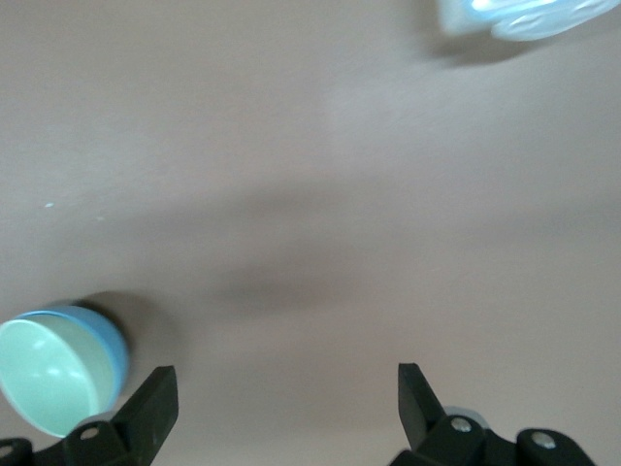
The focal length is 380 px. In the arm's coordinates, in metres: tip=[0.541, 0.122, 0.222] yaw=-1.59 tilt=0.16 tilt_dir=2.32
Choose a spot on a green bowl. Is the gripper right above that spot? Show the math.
Green bowl: pixel (56, 376)
Going straight down, the gripper lands at: (326, 241)
Error right in the image ~ -0.306 m
Error up in the image ~ -0.154 m
Image right, in the arm's axes = (cos(yaw), sin(yaw)) = (cos(-1.59), sin(-1.59)) = (-0.019, -1.000)
Image up, in the arm's axes = (-sin(yaw), cos(yaw)) = (1.000, -0.019)
Move = error right * image right + error up * image up = -0.306 * (-0.019, -1.000) + (-0.154) * (1.000, -0.019) = (-0.148, 0.309) m
New position = tip + move = (0.541, 0.122) + (-0.148, 0.309) = (0.393, 0.431) m
Length of the move = sqrt((-0.148)**2 + 0.309**2) = 0.343 m
Lined up (within 0.02 m)? 0.343 >= 0.02, so no
